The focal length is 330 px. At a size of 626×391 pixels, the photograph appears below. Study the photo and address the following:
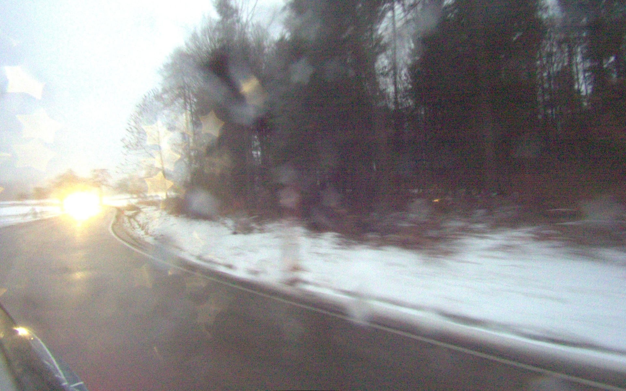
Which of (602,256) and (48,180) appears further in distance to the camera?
(48,180)

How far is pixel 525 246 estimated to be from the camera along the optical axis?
8677mm

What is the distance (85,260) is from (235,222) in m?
8.96

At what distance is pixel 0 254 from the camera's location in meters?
9.57

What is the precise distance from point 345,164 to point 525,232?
6781 mm

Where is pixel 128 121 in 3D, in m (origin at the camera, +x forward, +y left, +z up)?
(33.81, 18.65, 7.36)

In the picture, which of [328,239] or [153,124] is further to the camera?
[153,124]

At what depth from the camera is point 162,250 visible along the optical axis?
39.5ft

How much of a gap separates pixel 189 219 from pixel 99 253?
10723 millimetres

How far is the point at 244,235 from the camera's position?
13.7 meters

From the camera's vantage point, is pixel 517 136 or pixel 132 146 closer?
pixel 517 136

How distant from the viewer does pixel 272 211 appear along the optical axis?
18.0 meters

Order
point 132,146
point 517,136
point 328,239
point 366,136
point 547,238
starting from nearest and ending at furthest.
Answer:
point 547,238, point 328,239, point 366,136, point 517,136, point 132,146

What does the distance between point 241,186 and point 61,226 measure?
11.4m

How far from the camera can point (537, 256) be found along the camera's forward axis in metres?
7.32

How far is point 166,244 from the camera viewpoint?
1294cm

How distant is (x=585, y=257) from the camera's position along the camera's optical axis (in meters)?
6.82

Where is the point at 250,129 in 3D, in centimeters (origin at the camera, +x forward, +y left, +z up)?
(2288, 402, 447)

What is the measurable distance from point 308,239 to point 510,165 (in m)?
18.0

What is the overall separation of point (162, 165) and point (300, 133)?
25866mm

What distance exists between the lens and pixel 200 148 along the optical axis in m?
31.3

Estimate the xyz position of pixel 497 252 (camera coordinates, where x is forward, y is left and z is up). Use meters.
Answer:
(7.82, -4.54, -1.36)

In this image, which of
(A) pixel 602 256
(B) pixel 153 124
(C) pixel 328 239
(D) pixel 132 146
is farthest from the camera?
(B) pixel 153 124
